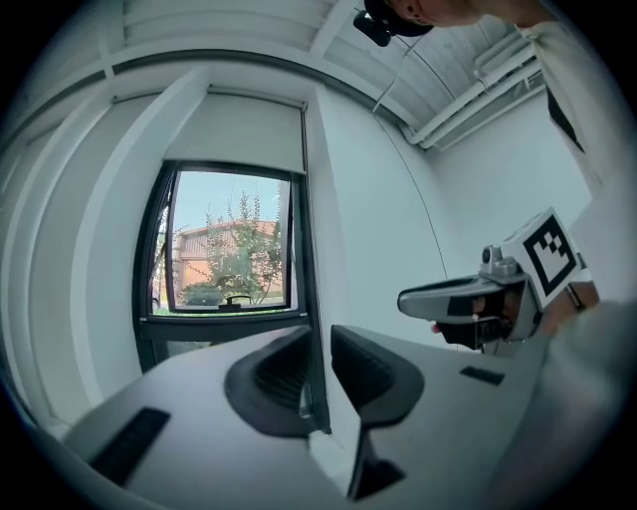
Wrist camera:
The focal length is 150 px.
1. Which is closest to the camera between the point at x=394, y=212 and the point at x=395, y=162? Answer in a sentence.
The closer one is the point at x=394, y=212.
2. What distance separates the point at x=303, y=155 from the point at x=246, y=244? Report lengths in centimeters. Answer in a sentence.
I get 60.0 cm.
3. Find any covering. Give the pixel, then the depth in centimeters. Not visible? Then just say "NOT_FOUND".
x=254, y=130, 67.2 cm
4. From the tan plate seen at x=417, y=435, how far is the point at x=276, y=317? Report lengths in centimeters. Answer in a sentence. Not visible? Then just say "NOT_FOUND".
NOT_FOUND
